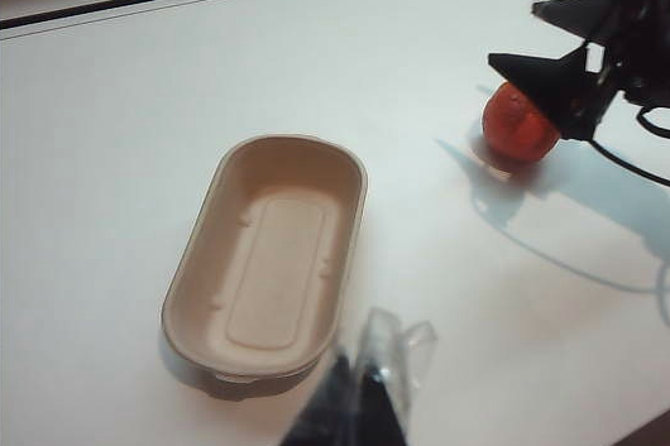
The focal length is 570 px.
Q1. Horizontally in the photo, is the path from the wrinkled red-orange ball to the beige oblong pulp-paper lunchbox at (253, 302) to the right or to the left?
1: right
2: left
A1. 2: left

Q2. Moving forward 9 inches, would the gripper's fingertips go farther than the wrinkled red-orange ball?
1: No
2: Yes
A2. 1: No

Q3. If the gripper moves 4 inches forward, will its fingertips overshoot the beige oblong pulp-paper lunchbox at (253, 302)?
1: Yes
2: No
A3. 2: No

